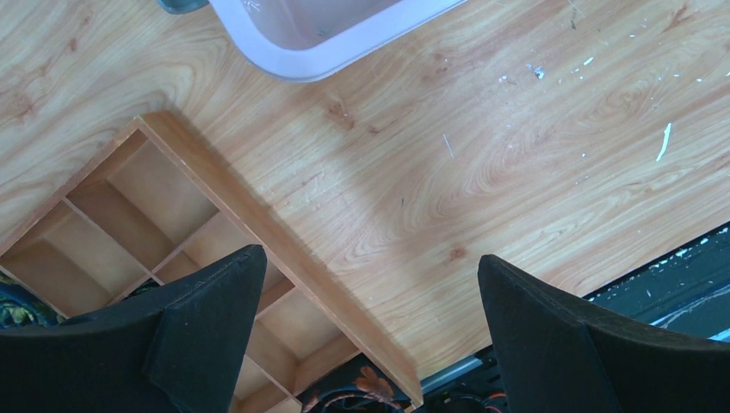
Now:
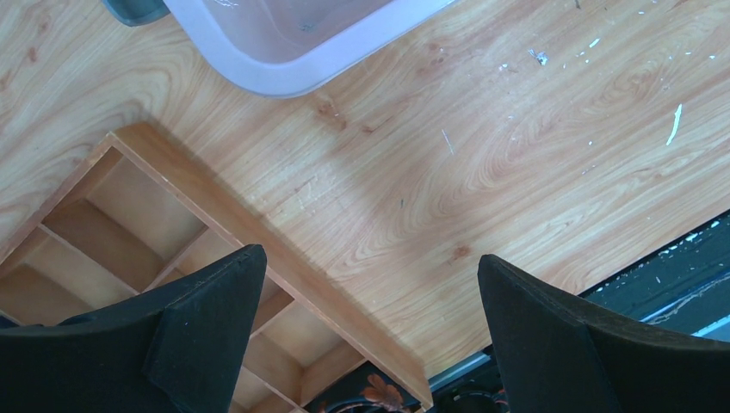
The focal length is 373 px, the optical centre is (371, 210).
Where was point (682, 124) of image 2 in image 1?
[671, 142]
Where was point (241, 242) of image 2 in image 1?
[249, 228]
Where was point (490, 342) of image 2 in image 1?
[486, 344]
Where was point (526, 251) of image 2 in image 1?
[520, 257]
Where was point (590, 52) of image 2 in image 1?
[585, 70]
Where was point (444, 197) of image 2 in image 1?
[443, 199]
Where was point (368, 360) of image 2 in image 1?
[361, 353]
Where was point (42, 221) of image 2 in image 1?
[66, 196]
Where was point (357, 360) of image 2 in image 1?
[351, 351]
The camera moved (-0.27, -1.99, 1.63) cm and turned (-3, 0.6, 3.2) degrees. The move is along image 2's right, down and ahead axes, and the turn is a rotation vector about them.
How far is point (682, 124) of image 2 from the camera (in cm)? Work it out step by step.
In image 1: (671, 142)
Lens distortion: small
With the camera's turn undone = (671, 142) rotated by (3, -0.6, -3.2) degrees = (663, 106)
Parallax in x = 663 - 682 = -19 px
Pixels from centre = 663 - 371 = 292 px
Depth = (focal length * move right - pixels from centre * move ahead) / parallax = (373 * (-0.27) - 292 * 1.63) / (-19) = (-100.71 - 475.96) / (-19) = -576.67 / (-19) = 30.4 cm
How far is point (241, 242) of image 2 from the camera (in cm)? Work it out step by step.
In image 1: (249, 228)
Lens distortion: small
With the camera's turn undone = (249, 228) rotated by (3, -0.6, -3.2) degrees = (246, 215)
Parallax in y = 215 - 242 = -27 px
Pixels from centre = 215 - 210 = 5 px
Depth = (focal length * move down - pixels from centre * move ahead) / parallax = (373 * (-1.99) - 5 * 1.63) / (-27) = (-742.27 - 8.15) / (-27) = -750.42 / (-27) = 27.8 cm
